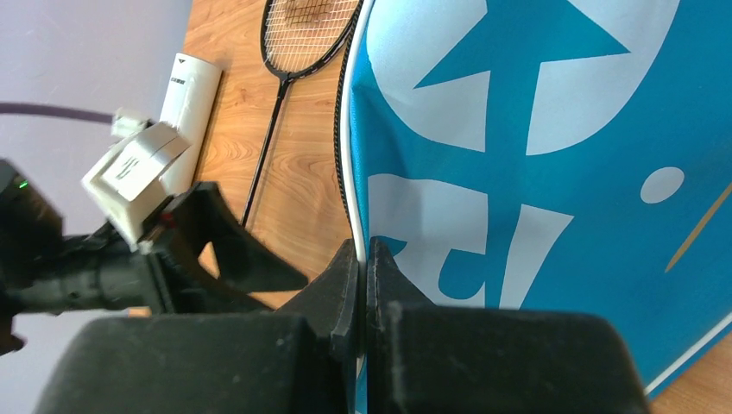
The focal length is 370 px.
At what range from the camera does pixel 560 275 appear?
17.5 centimetres

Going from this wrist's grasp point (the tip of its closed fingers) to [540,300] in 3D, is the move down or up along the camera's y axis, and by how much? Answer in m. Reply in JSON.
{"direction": "down", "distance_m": 0.029}

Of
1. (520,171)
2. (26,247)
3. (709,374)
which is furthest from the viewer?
(26,247)

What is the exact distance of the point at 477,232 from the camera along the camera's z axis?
0.156 m

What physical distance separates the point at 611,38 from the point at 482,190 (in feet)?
0.219

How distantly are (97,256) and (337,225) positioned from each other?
0.186 metres

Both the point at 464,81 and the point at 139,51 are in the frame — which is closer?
the point at 464,81

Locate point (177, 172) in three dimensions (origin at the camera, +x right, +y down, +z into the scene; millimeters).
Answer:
(-278, -48, 555)

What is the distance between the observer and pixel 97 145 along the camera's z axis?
681mm

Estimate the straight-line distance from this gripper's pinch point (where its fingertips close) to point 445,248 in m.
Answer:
0.041

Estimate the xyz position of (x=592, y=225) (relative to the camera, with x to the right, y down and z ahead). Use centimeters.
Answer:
(10.2, 0.9, 16.3)

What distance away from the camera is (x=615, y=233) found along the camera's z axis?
166 mm

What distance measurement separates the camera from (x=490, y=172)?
14.3cm

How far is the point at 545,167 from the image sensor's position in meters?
0.146

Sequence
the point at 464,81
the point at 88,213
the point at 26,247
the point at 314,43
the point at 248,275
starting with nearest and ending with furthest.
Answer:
1. the point at 464,81
2. the point at 26,247
3. the point at 248,275
4. the point at 314,43
5. the point at 88,213

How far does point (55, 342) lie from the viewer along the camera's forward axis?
0.693 meters

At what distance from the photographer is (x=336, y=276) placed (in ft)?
0.333

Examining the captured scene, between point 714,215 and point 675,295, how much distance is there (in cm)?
4.1

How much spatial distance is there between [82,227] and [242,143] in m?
0.423

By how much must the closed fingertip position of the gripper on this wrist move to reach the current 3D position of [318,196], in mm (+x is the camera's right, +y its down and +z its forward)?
(-38, -27, 225)

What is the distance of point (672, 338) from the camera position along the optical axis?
0.174 metres

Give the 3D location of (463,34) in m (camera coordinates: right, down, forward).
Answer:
(0.032, -0.053, 0.115)

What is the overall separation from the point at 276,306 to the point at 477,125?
0.330m

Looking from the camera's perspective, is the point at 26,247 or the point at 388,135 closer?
the point at 388,135

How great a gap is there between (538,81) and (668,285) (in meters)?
0.125

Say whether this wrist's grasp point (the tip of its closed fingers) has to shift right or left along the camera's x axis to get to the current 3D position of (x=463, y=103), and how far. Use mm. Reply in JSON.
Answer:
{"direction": "right", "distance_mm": 41}
